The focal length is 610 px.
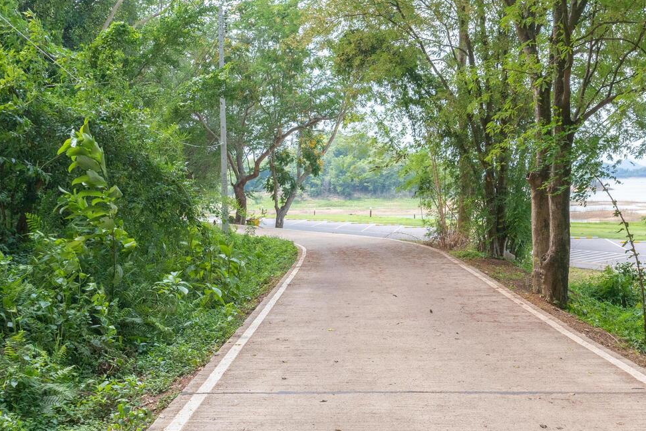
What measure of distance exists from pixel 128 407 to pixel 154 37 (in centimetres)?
1436

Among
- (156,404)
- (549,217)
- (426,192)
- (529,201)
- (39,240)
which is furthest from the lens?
(426,192)

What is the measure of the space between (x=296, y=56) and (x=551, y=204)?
74.2ft

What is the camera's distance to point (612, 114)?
10.4 meters

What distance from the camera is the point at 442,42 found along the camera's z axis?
19.7 metres

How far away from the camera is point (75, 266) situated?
6980 mm

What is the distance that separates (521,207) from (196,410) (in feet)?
48.0

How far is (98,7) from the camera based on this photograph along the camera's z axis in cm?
2185

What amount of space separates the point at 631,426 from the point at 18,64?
10169 millimetres

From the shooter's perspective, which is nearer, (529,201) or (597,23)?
(597,23)

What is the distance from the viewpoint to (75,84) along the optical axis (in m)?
10.8

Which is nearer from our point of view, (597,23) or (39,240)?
(39,240)

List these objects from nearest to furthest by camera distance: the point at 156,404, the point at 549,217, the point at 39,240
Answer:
the point at 156,404, the point at 39,240, the point at 549,217

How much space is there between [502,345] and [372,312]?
2.61 metres

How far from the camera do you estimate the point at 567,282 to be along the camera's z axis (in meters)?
11.3

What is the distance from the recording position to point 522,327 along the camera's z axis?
8.56 meters

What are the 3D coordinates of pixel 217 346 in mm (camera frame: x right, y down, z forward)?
(-1315, 1638, 7522)

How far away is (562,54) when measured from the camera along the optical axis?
34.1 feet

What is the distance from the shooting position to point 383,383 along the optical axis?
5.90 meters

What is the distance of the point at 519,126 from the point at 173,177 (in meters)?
10.8

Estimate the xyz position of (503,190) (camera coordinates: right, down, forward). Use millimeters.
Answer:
(5607, -753, 18632)

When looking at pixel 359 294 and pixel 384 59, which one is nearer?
pixel 359 294

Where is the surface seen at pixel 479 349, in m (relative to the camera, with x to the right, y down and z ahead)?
(1.91, 1.63, 7.28)
